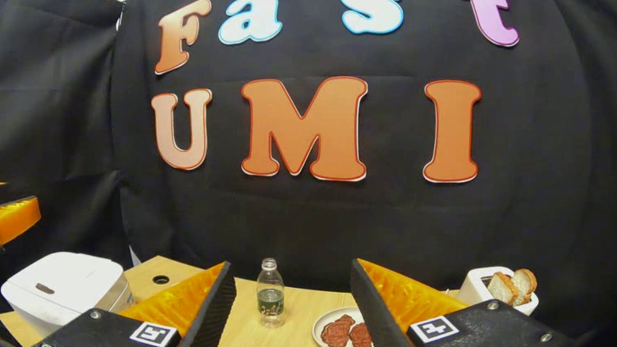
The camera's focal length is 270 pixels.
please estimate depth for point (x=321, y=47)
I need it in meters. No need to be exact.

0.67

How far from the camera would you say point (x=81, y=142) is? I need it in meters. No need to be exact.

0.81

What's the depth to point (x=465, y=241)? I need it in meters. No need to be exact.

0.64

